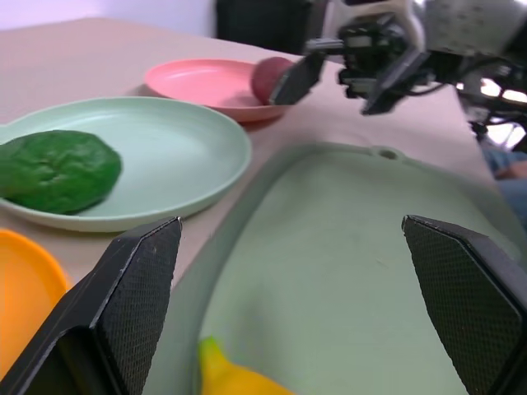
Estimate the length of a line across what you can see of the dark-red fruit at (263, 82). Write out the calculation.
Physical size ≈ 5.3 cm
Edges: (255, 96), (279, 57)
Size in the image = √((279 - 255)² + (96 - 57)²) = 46 px
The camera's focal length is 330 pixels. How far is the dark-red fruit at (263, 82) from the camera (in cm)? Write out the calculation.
Distance from the camera = focal length · physical size / size in the image = 330 · 5.3 / 46 = 38.0 cm
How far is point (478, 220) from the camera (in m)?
0.26
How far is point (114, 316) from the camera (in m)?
0.06
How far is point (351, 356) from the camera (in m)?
0.15
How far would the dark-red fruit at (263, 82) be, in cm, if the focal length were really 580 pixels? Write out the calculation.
Distance from the camera = focal length · physical size / size in the image = 580 · 5.3 / 46 = 66.8 cm
